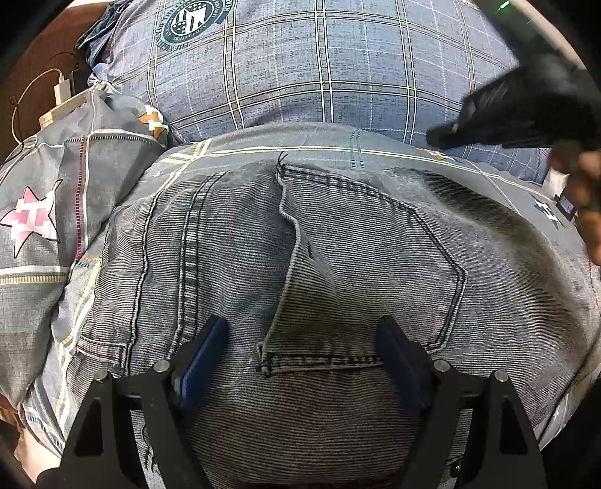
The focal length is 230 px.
How far is it from the spot at pixel 246,228 over to the pants located at 301,263? Reply in plain English.
Taking depth into account, the spot at pixel 246,228 and the pants located at 301,263 are 3.2 cm apart.
The pants located at 301,263: less than 7.4 cm from camera? Answer yes or no.
no
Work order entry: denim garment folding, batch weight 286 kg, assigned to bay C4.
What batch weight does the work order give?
286 kg
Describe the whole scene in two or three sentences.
A dark grey denim garment with a visible pocket lies on patterned grey bedding, in front of a blue plaid pillow. Black gripper fingers reach in from the bottom edge, and a hand holding another dark device is at the right. A star-patterned piece of grey fabric and a white cable are at the left.
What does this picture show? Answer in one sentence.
It shows a gripper's view of dark grey denim clothing lying on a bed, with a person's hand holding a dark device nearby.
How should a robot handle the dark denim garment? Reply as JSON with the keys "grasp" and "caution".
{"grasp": "pinch a raised fold of the fabric, such as the loose edge of the pocket, and lift slowly", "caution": "avoid catching the bedding underneath"}
